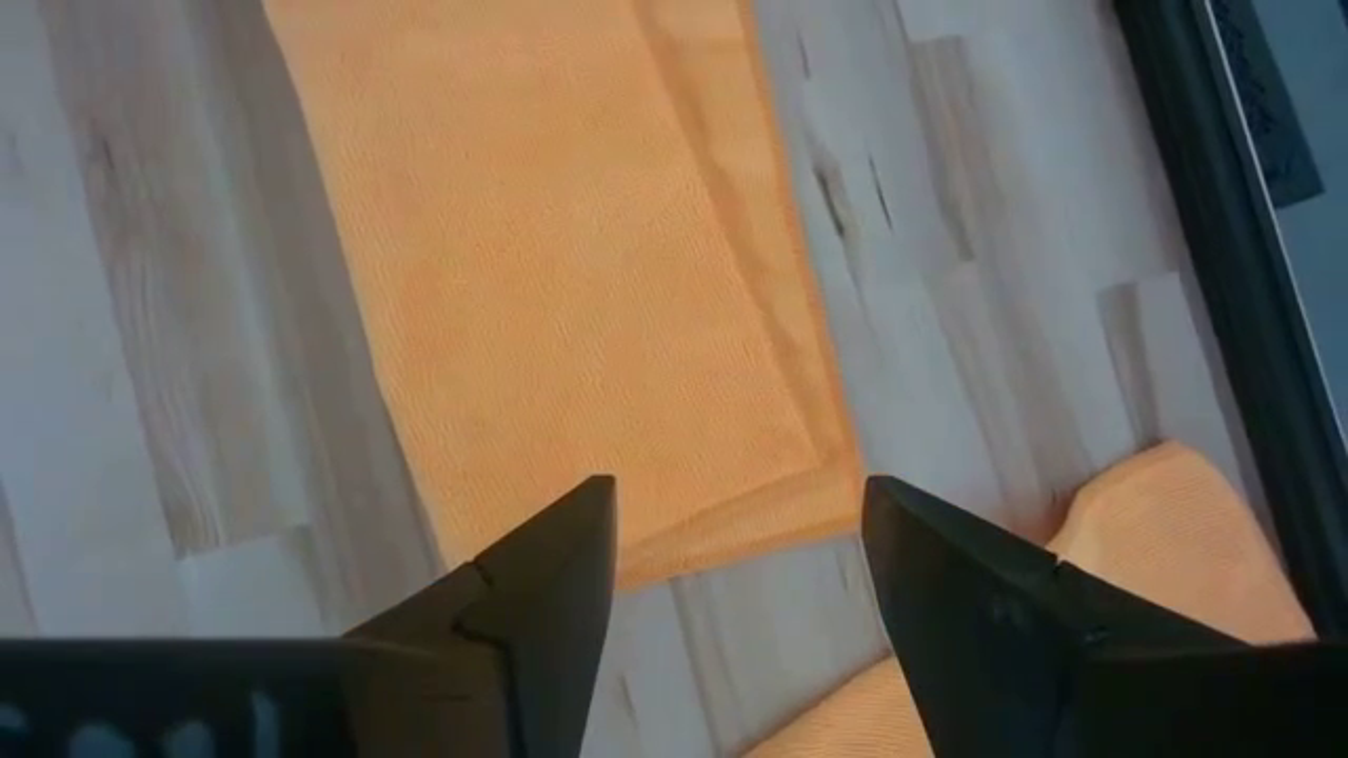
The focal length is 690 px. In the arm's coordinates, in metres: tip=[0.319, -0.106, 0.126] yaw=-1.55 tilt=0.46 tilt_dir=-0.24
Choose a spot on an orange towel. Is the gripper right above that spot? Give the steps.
Orange towel: at (550, 150)
Spot straight below the gripper: (656, 469)
Gap right in the picture ≈ -0.040 m
Gap up in the picture ≈ 0.115 m
Picture right, in the arm's axes = (cos(yaw), sin(yaw)) = (cos(-1.55), sin(-1.55)) = (0.021, -1.000)
Picture up, in the arm's axes = (-sin(yaw), cos(yaw)) = (1.000, 0.021)
Move = gap right × picture right + gap up × picture up = -0.040 × (0.021, -1.000) + 0.115 × (1.000, 0.021) = (0.114, 0.042) m
New position = tip + move = (0.319, -0.106) + (0.114, 0.042) = (0.433, -0.064) m
Distance to move = √(0.114² + 0.042²) = 0.121 m
Lined up (within 0.02 m)? 0.121 ≥ 0.02, so no
